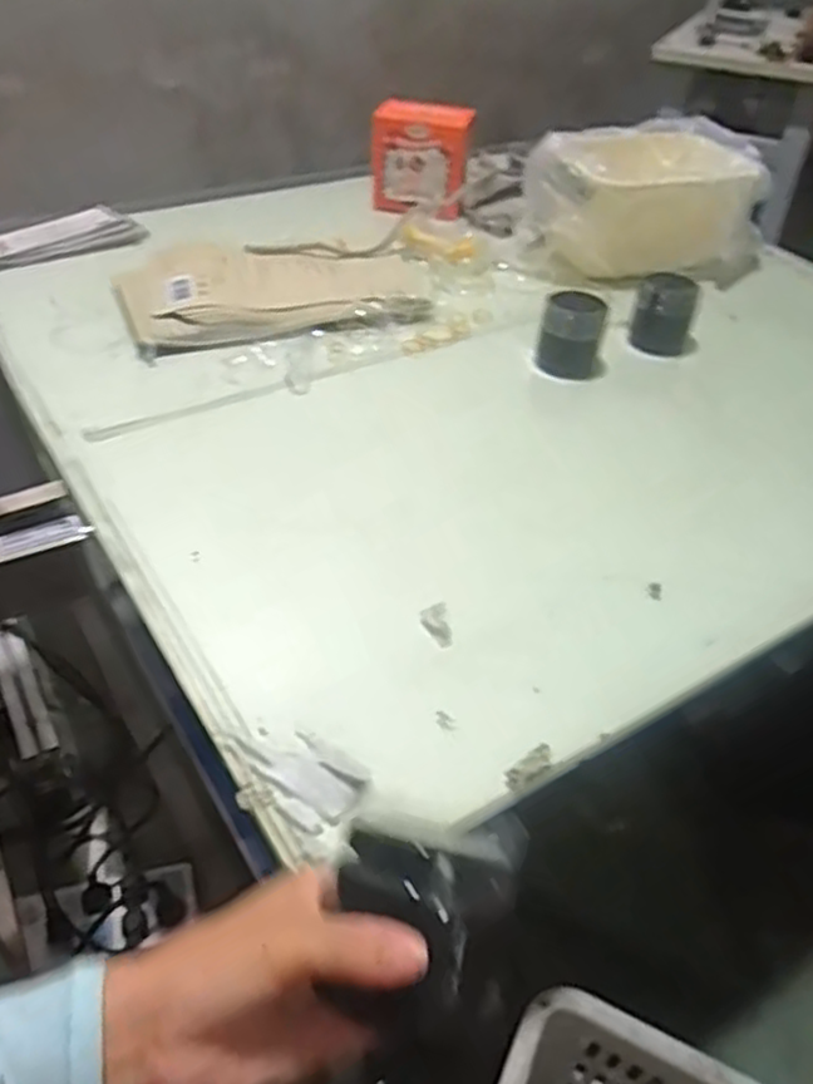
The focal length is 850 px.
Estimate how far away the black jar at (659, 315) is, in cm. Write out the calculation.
Edges: (673, 273), (654, 356)
Real span ≈ 9.3 cm
Span in pixels = √((673 − 654)² + (356 − 273)²) = 85 px
Depth = focal length × real span / span in pixels = 850 × 9.3 / 85 = 93.0 cm
